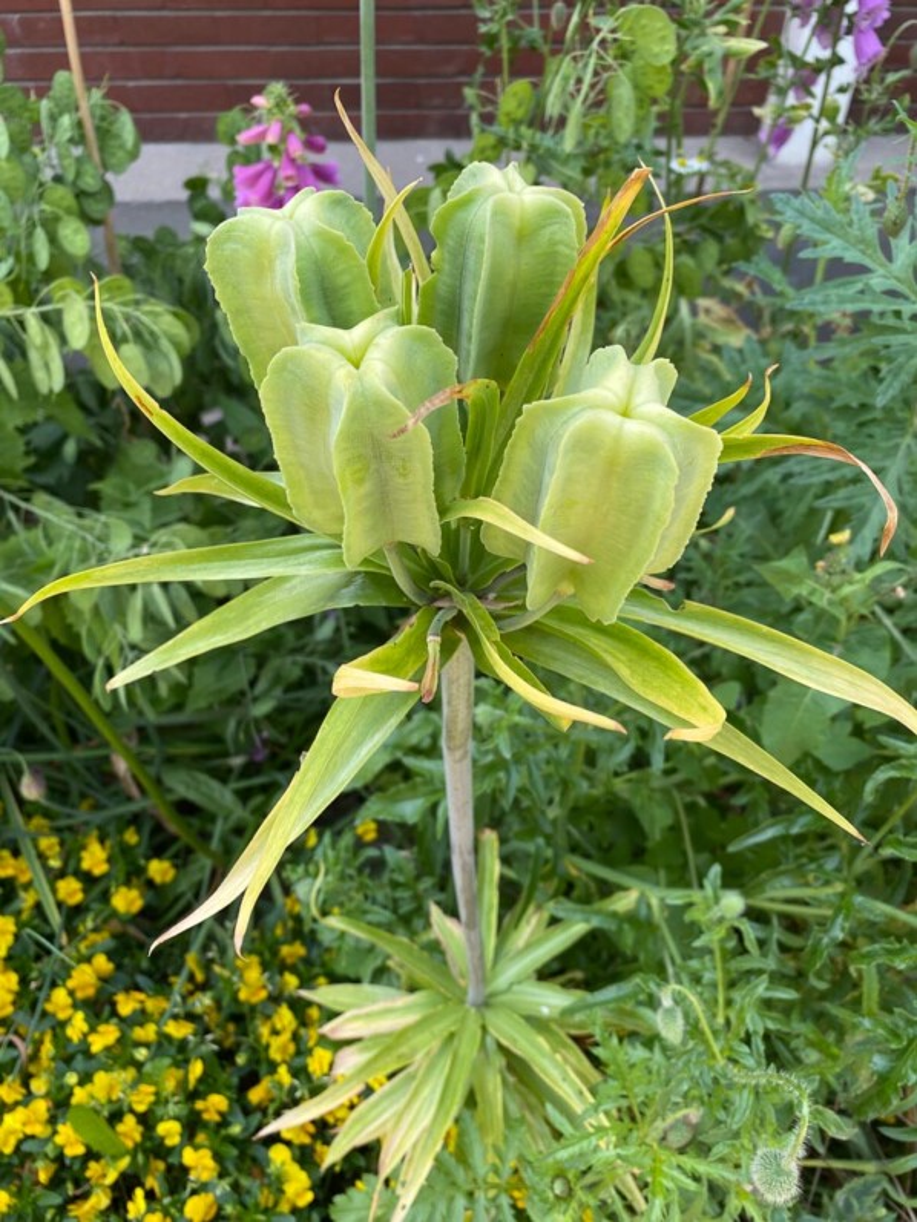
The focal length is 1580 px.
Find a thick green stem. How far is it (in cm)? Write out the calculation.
Position in the image: (463, 807)
Edges: (460, 644), (473, 1003)
Size in pixels = sqrt((473 - 460)**2 + (1003 - 644)**2) = 359 px
True size ~ 11.5 cm
Distance = focal length * true size / size in pixels = 1580 * 11.5 / 359 = 50.6 cm
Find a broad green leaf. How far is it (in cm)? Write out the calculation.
Position in the image: (621, 692)
Edges: (514, 633), (861, 836)
Size in pixels = sqrt((861 - 514)**2 + (836 - 633)**2) = 402 px
True size ~ 10.5 cm
Distance = focal length * true size / size in pixels = 1580 * 10.5 / 402 = 41.3 cm
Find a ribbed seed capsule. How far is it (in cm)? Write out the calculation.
Position in the image: (604, 485)
Edges: (534, 607), (657, 362)
Size in pixels = sqrt((657 - 534)**2 + (607 - 362)**2) = 274 px
True size ~ 6.1 cm
Distance = focal length * true size / size in pixels = 1580 * 6.1 / 274 = 35.2 cm
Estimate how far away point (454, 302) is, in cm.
39.0
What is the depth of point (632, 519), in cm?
35.1
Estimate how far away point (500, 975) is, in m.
0.65
